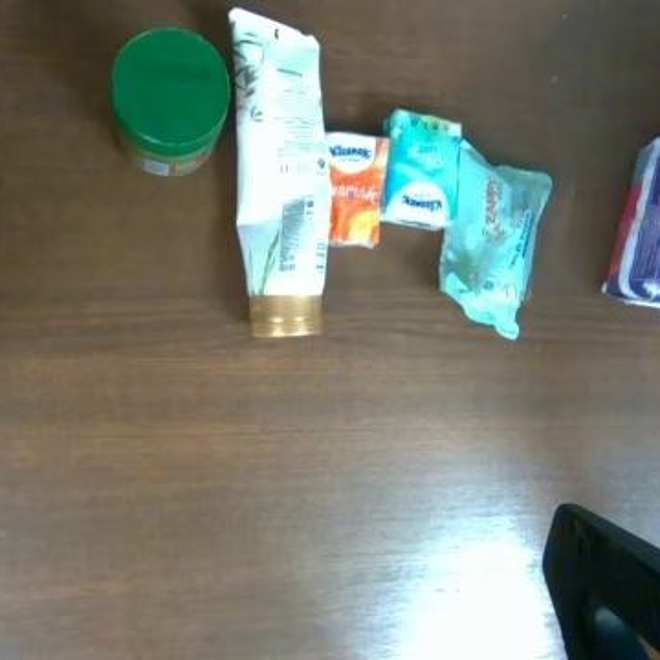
To be level with the packet @ x=358, y=153, the gripper must still advance 13.7 in.
From the end effector fingertips to the round container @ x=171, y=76 it is 11.6 in.
For the TCP to aim directly at the packet @ x=358, y=153, the required in-plane correction is 2.7 in right and 0.1 in up.
